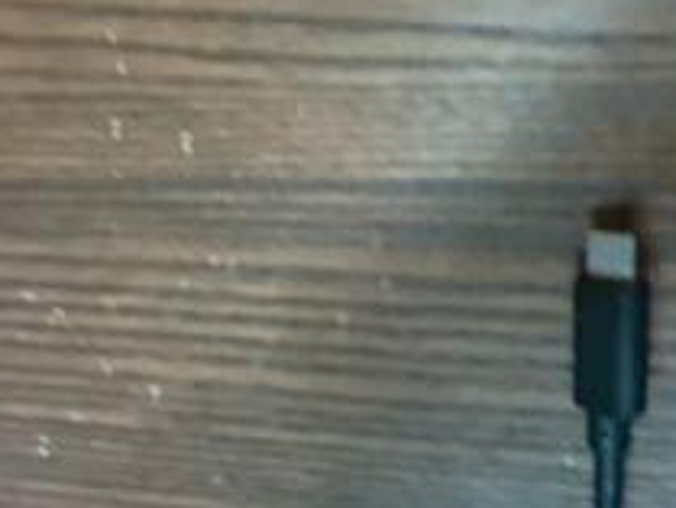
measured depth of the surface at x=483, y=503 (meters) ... 0.170
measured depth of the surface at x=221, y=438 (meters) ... 0.183
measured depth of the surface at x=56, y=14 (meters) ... 0.181
